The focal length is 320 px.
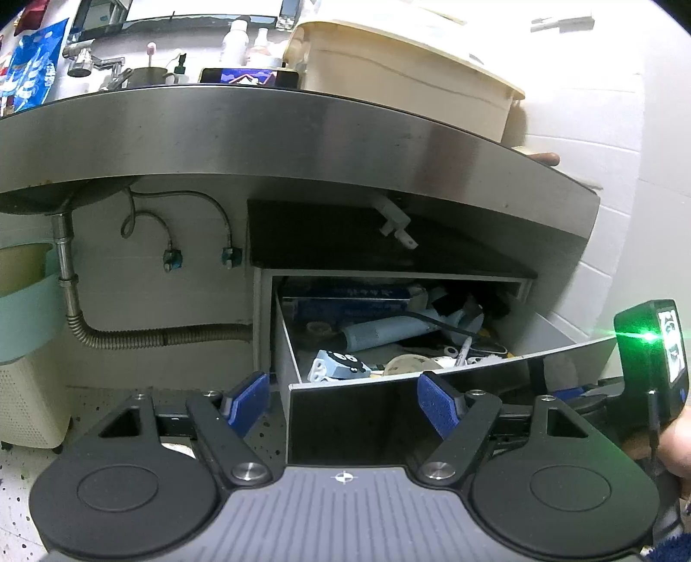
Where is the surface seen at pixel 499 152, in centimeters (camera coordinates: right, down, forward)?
(16.1, -15.4, 28.2)

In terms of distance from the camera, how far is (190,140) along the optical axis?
8.01 inches

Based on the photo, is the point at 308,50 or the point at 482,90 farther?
the point at 482,90

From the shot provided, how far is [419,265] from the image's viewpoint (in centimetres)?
43.0

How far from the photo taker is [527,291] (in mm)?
506

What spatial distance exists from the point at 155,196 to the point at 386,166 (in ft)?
2.077

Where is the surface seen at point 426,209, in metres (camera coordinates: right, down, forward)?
(0.206, -0.230, 0.782)

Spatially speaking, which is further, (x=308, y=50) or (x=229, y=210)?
(x=229, y=210)

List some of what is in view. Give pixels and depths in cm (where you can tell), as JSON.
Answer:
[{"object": "phone", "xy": [248, 78], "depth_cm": 42.0}, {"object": "corrugated drain hose", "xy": [151, 337], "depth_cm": 56.4}, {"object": "steel counter", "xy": [302, 129], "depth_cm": 22.5}, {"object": "pale green bin", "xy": [26, 315]}, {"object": "beige tub", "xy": [406, 78], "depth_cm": 41.2}]

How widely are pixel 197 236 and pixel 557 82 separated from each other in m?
0.870

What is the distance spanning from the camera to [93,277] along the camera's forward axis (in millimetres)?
659

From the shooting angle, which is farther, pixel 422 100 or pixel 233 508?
pixel 422 100

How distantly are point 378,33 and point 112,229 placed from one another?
2.389ft

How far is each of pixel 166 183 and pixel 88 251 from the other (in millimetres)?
282

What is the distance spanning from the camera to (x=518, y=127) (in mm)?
515

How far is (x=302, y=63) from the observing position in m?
0.402

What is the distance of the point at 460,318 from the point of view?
0.469 m

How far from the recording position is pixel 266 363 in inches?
15.44
